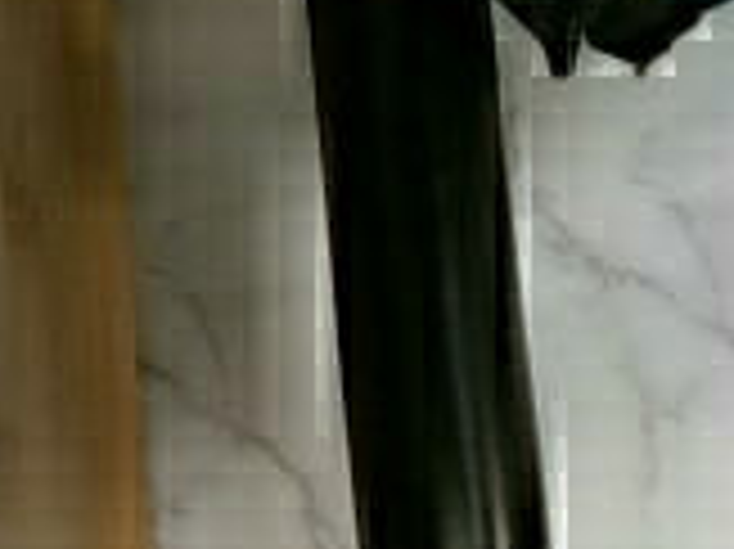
Question: Camera distance of the spot at pixel (x=601, y=384)? Report lengths in cm.
Answer: 24.1 centimetres.

Question: Camera distance of the spot at pixel (x=281, y=335)? Report lengths in cm.
Answer: 24.0 centimetres.

Question: Camera distance of the spot at pixel (x=628, y=312)? Report lengths in cm.
Answer: 24.3 centimetres.

Question: Camera distance of the spot at pixel (x=668, y=479)? Report lengths in cm.
Answer: 23.9 centimetres.

Question: Camera distance of the spot at pixel (x=583, y=254)? Report lengths in cm.
Answer: 24.4 centimetres.

Question: Camera distance of the spot at pixel (x=610, y=537)? Report lengths in cm.
Answer: 23.7 centimetres.

Question: Tell me the distance from the viewpoint to the spot at pixel (x=204, y=33). Report lengths in cm.
Answer: 24.7 centimetres.

